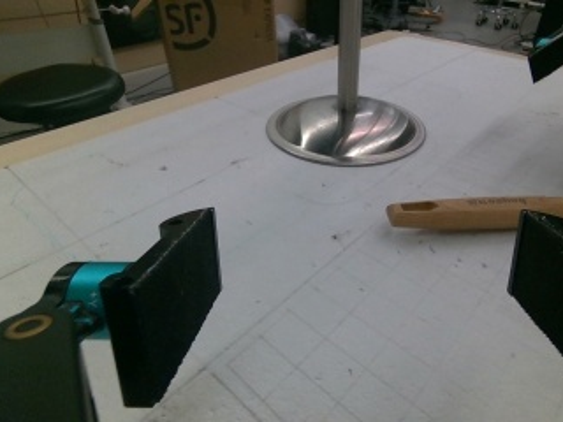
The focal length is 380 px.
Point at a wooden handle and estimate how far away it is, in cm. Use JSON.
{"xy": [460, 215], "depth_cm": 23.6}
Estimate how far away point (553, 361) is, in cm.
17.7
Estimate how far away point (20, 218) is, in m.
0.25
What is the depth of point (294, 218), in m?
0.26
